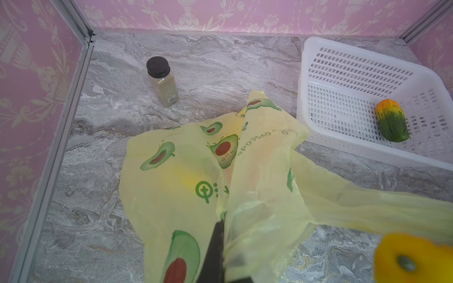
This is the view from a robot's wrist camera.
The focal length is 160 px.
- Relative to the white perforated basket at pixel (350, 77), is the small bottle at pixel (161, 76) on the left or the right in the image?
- Left.
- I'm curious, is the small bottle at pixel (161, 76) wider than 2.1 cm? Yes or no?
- Yes.
